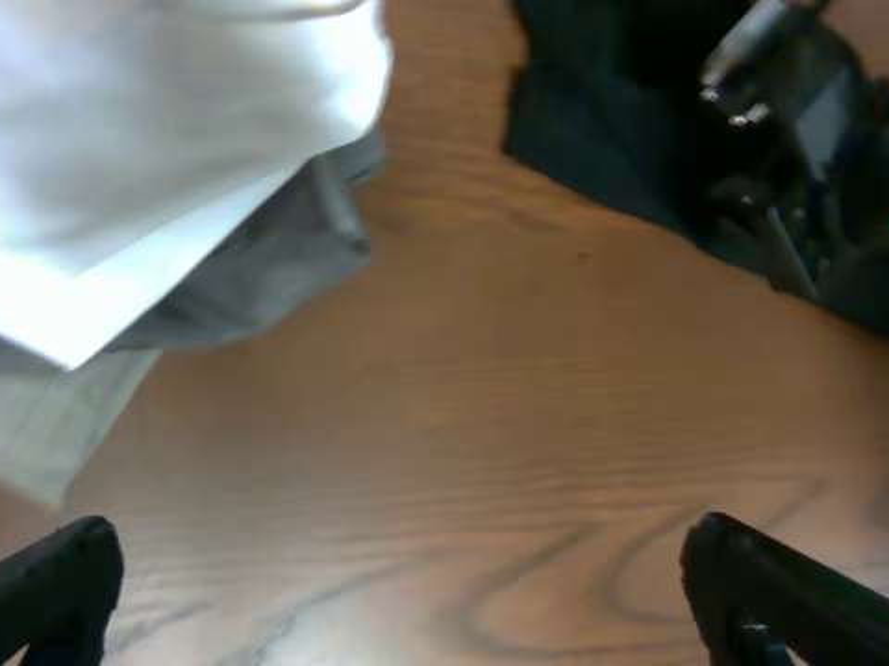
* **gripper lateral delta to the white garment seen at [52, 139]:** left: 10.7 centimetres
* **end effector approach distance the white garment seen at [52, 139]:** 11.8 centimetres
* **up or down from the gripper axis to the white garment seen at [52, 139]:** up
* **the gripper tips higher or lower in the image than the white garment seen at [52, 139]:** lower
